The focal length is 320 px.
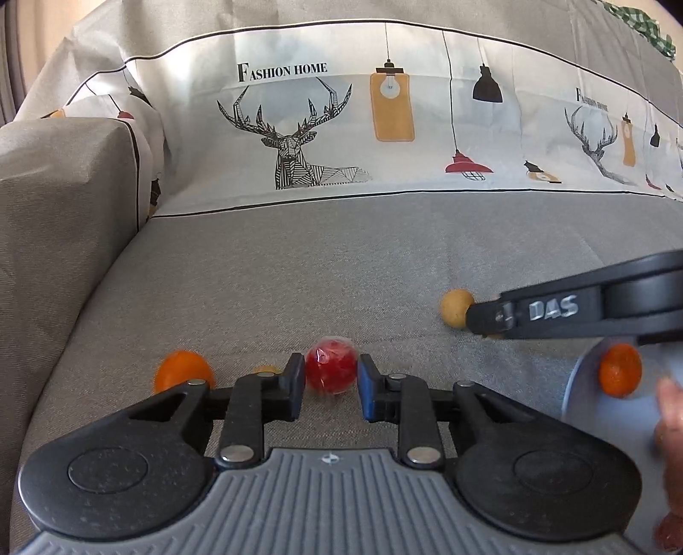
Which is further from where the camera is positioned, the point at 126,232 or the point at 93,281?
the point at 126,232

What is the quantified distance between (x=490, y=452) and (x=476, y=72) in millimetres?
541

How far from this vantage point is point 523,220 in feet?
1.047

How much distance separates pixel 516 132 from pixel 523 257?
1.026 feet

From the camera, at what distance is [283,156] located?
16.11 inches

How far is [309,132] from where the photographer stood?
41.8 centimetres

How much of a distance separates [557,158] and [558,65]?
19.6 cm

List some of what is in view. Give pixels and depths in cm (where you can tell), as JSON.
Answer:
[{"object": "red wrapped fruit", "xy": [330, 372], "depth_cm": 14.6}, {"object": "small tan fruit", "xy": [264, 369]}, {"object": "orange", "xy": [620, 370]}, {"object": "blue plate", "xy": [589, 410], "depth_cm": 14.0}, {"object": "padded armrest", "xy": [55, 214]}]

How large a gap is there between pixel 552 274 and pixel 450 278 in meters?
0.109

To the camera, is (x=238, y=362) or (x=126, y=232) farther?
(x=126, y=232)

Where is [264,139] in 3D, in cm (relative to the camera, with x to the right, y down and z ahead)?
(-10.1, -20.8, 41.6)

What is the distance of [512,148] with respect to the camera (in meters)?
0.442

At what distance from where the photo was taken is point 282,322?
0.223 m

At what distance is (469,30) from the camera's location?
0.356 metres

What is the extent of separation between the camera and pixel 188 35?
1.032ft

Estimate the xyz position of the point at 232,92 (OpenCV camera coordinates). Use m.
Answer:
(-0.146, -0.276, 0.379)

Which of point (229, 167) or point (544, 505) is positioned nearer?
point (544, 505)

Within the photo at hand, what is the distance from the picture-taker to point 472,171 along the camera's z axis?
0.415 meters
